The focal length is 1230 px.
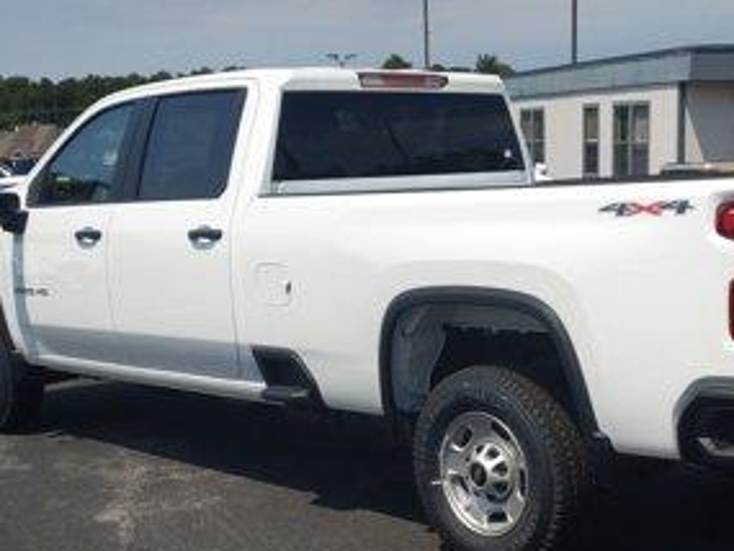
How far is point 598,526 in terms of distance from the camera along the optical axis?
18.1ft

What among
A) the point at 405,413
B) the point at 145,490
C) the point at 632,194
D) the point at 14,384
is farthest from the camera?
the point at 14,384

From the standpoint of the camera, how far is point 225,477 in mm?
6667

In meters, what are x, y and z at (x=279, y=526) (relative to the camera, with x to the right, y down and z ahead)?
(-0.41, 1.17, 5.71)

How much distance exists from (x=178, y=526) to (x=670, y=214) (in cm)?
293

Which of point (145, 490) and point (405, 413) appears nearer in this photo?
point (405, 413)

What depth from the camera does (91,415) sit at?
8.54 meters

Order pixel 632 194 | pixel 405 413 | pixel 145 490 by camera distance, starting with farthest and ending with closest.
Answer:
1. pixel 145 490
2. pixel 405 413
3. pixel 632 194

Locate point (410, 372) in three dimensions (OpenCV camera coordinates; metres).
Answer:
(0.19, 0.42, 5.36)

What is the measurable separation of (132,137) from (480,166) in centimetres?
187

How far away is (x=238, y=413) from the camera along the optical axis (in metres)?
8.42

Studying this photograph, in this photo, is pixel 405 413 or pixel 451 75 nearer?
pixel 405 413

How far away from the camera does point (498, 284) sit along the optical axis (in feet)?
15.2

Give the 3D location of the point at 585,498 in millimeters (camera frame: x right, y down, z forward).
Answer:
(832, 846, 4593)

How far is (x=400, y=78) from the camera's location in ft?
21.1

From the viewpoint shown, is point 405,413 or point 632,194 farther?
point 405,413

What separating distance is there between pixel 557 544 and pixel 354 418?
1.42 metres

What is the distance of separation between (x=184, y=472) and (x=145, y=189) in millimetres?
1559

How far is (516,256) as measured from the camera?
4551 millimetres

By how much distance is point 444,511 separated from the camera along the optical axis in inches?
197

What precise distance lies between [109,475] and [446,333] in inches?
98.4

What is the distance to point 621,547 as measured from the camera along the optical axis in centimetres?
520

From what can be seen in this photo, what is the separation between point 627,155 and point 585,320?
24.0 metres
